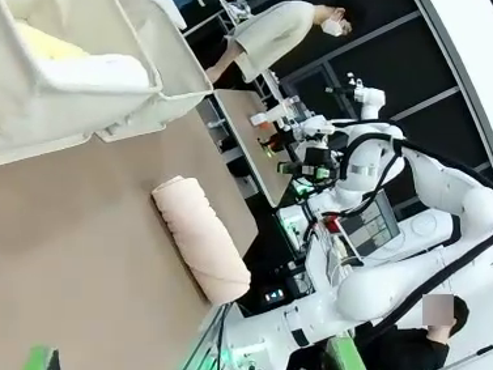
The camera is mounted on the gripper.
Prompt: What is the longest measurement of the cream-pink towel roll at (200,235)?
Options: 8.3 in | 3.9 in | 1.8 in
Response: 8.3 in

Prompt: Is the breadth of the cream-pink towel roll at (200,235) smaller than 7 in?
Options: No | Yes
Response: Yes

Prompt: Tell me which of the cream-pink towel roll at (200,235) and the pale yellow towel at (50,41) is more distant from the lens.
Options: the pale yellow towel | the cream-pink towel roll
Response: the cream-pink towel roll

